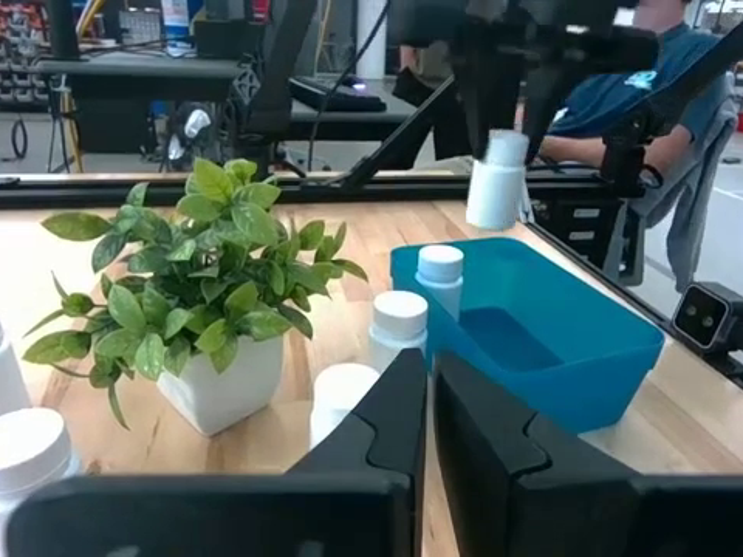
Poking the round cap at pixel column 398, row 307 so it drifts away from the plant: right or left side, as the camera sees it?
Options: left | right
left

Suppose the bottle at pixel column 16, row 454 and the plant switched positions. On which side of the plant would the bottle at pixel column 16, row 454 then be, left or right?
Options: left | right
right

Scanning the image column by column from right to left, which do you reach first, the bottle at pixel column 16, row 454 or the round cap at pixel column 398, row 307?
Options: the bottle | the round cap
the round cap

